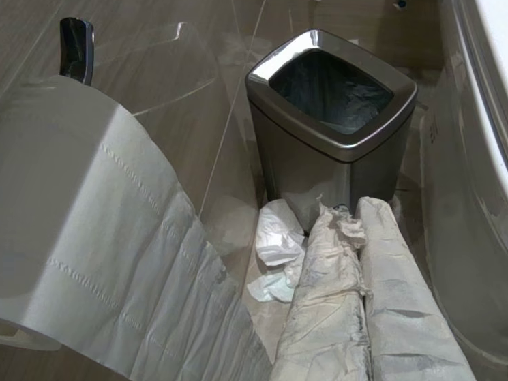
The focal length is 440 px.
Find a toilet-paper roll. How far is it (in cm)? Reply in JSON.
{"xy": [61, 249], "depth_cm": 16.2}
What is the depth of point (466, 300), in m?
0.683
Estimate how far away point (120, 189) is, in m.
0.190
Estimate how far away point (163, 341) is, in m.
0.245
